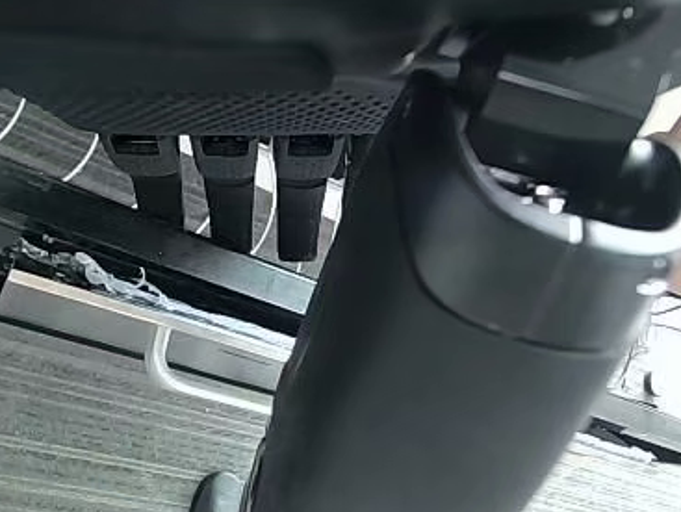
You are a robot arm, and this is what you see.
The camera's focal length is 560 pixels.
<question>Find the depth of the point at <409, 141>. (Unit: centimetres) Just the number.</question>
<answer>6.4</answer>
<question>Find the distance between the point at <140, 503> and the camera. (Unit: centimetres) Just the number.</question>
<answer>70.2</answer>
<question>Kindly provide the distance between the point at <21, 351> and the point at <370, 240>. (Unit: centimetres) Just the number.</question>
<answer>70.0</answer>
<question>hey which is further back, the point at <21, 351> or the point at <383, 102></question>
<answer>point at <21, 351></answer>
<question>So is the point at <516, 208> further from the camera than 4.5 centimeters, would you say?</question>
<answer>Yes</answer>
